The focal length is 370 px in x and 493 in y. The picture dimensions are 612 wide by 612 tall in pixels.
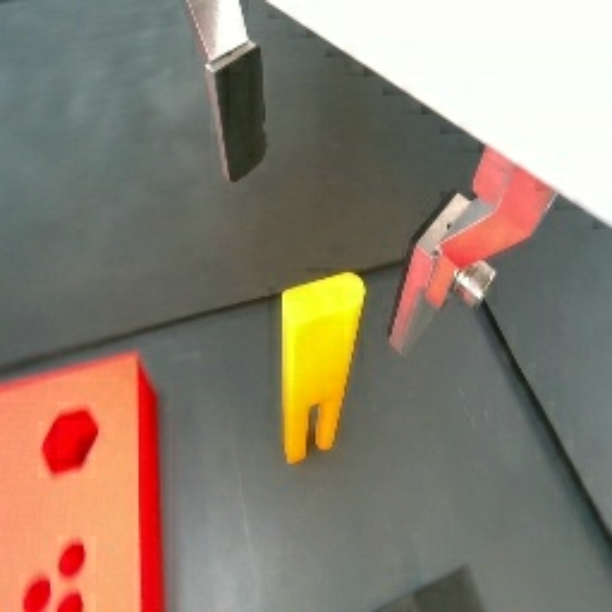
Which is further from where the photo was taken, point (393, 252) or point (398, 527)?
point (393, 252)

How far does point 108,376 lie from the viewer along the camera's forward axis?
0.265m

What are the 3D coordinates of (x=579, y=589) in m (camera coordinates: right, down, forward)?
(0.195, 0.148, 0.257)

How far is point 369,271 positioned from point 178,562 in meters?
0.253

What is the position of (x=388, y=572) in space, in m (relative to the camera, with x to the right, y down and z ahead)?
(0.063, 0.140, 0.259)

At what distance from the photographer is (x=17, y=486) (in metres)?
0.230

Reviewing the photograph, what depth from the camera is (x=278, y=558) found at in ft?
0.857

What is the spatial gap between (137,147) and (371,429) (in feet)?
0.855

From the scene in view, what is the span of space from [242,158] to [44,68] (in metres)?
0.231

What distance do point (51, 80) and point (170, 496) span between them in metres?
0.258

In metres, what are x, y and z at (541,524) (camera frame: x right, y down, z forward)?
(0.181, 0.123, 0.275)

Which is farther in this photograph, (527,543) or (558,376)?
(558,376)

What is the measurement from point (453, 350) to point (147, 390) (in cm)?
26.4

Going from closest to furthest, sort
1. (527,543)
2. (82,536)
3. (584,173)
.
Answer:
1. (584,173)
2. (82,536)
3. (527,543)

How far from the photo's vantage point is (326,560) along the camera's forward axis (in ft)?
0.857

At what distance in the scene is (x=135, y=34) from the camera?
0.965 feet

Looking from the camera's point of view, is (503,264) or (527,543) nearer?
(527,543)

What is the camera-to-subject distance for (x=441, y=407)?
31.5 cm

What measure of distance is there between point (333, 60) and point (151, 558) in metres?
0.323

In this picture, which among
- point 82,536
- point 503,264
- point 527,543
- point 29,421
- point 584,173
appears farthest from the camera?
point 503,264

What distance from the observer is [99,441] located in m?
0.244

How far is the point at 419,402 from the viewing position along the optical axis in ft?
1.038

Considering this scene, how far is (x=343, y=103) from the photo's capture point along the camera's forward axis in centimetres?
33.6
